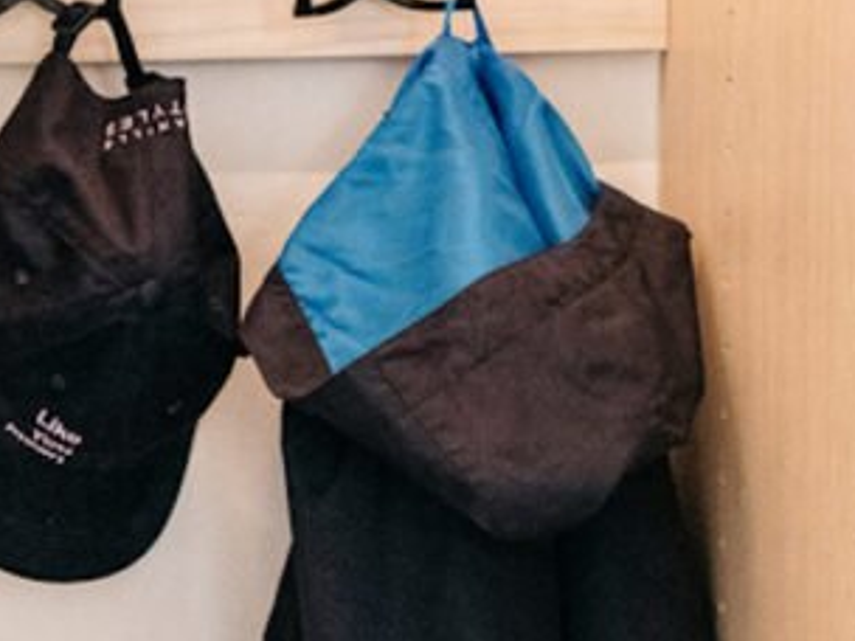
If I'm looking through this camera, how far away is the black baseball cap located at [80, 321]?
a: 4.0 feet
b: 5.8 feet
b
